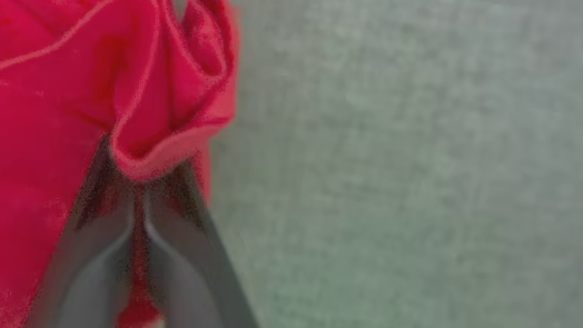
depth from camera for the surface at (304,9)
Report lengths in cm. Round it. About 9 cm.
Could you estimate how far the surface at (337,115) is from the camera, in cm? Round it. About 10 cm.
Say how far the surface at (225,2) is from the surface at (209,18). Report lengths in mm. About 4 mm.
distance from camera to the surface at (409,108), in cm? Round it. About 10 cm.
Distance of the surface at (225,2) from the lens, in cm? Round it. About 9 cm.
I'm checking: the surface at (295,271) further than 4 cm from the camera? Yes.
